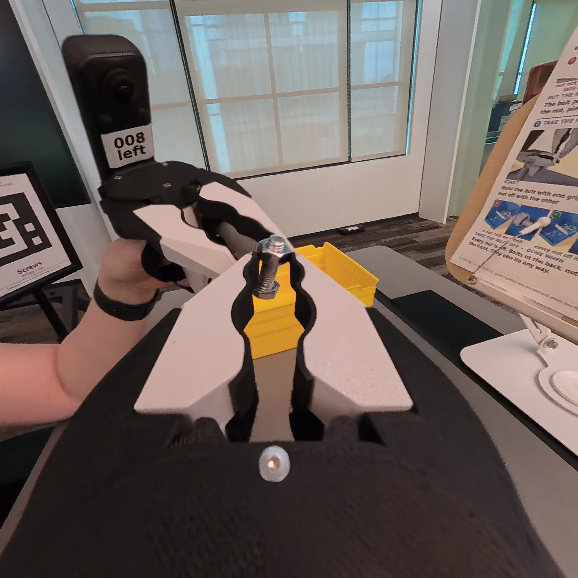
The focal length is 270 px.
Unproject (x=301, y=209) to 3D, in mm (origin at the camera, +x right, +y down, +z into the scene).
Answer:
(135, -909, 3004)

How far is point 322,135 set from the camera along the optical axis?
2.785 m

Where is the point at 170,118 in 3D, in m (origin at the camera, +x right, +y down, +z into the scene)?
(-1.084, -1.564, 2.331)

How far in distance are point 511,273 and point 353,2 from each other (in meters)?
3.315

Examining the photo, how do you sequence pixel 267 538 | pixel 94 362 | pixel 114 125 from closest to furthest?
1. pixel 267 538
2. pixel 114 125
3. pixel 94 362

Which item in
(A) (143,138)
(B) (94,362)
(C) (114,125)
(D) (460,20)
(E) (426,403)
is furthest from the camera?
(D) (460,20)

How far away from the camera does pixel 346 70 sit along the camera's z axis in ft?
8.466

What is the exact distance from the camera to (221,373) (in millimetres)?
72

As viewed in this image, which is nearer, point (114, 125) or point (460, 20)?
point (114, 125)

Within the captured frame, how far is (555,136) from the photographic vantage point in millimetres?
290

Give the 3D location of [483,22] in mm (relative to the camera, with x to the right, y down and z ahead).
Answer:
(1776, -2454, 2417)

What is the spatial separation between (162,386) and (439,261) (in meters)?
2.617

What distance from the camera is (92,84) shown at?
0.153 meters

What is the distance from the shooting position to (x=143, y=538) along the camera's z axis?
1.68 inches

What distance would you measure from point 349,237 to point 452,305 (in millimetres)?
2618

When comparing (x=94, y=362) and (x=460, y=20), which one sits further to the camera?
(x=460, y=20)

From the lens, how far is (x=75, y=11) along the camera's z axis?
186.6 centimetres

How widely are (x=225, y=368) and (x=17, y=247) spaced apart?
90.0cm

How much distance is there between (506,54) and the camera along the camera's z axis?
293.3 cm

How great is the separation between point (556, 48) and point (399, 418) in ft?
16.806

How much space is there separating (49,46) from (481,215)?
281.8 centimetres

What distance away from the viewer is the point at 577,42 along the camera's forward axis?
0.278 meters
